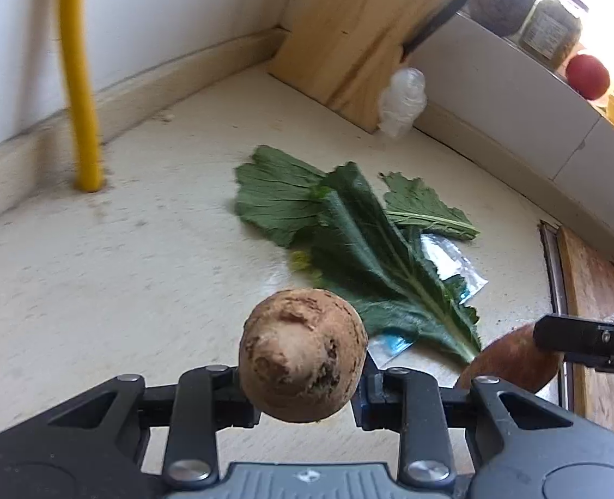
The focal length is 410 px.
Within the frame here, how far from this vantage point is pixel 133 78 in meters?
0.293

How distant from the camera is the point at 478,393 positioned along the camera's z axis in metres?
0.085

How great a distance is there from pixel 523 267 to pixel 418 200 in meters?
0.136

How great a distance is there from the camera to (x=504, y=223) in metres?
0.432

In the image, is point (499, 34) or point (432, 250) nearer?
point (432, 250)

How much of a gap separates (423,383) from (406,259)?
0.200 metres

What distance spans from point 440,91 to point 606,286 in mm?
326

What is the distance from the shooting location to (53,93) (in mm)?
219

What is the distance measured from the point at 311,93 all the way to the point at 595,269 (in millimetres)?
408

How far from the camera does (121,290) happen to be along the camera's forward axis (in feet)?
0.700

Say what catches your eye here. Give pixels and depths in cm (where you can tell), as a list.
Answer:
- pale brown sweet potato [302,357]
- red fruit [588,77]: 41.2 cm
- yellow pipe [78,41]: 18.9 cm
- wooden knife block [359,41]: 39.6 cm

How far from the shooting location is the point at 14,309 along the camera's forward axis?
0.178 metres

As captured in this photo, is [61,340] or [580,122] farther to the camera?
[580,122]

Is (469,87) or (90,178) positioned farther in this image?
(469,87)

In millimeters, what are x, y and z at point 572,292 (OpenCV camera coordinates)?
(274, 44, 354)

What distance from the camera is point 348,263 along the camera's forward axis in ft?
0.903

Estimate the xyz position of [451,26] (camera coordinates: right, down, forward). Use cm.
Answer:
(18.1, -28.0, 43.2)

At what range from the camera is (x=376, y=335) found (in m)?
0.253
